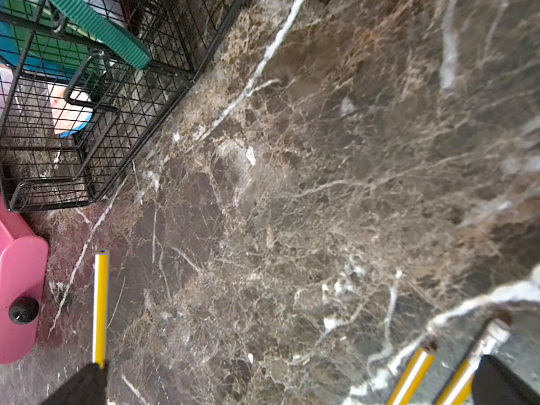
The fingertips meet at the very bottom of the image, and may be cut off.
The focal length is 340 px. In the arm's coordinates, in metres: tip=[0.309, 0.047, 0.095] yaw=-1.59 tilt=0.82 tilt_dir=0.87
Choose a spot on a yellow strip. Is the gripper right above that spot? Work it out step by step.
Yellow strip: pixel (102, 255)
Where the gripper would land: (399, 308)
Gap right in the picture ≈ -0.270 m
Gap up in the picture ≈ -0.006 m, after correcting for the viewing angle (in raw pixels, the point is above the landing spot)
Picture right, in the arm's axes = (cos(yaw), sin(yaw)) = (cos(-1.59), sin(-1.59)) = (-0.019, -1.000)
Picture up, in the arm's axes = (-sin(yaw), cos(yaw)) = (1.000, -0.019)
Move = gap right × picture right + gap up × picture up = -0.270 × (-0.019, -1.000) + (-0.006) × (1.000, -0.019) = (-0.001, 0.270) m
Target = tip + move = (0.309, 0.047) + (-0.001, 0.270) = (0.308, 0.317) m
Distance to move = √((-0.001)² + 0.270²) = 0.270 m
Lined up (within 0.02 m)? 0.270 ≥ 0.02, so no
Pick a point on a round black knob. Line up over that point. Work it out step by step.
Round black knob: pixel (24, 308)
Where the gripper would land: (399, 308)
Gap right in the picture ≈ -0.435 m
Gap up in the picture ≈ -0.083 m
Picture right, in the arm's axes = (cos(yaw), sin(yaw)) = (cos(-1.59), sin(-1.59)) = (-0.019, -1.000)
Picture up, in the arm's axes = (-sin(yaw), cos(yaw)) = (1.000, -0.019)
Move = gap right × picture right + gap up × picture up = -0.435 × (-0.019, -1.000) + (-0.083) × (1.000, -0.019) = (-0.075, 0.437) m
Target = tip + move = (0.309, 0.047) + (-0.075, 0.437) = (0.234, 0.484) m
Distance to move = √((-0.075)² + 0.437²) = 0.443 m
Lined up already (within 0.02 m)? 0.443 ≥ 0.02, so no
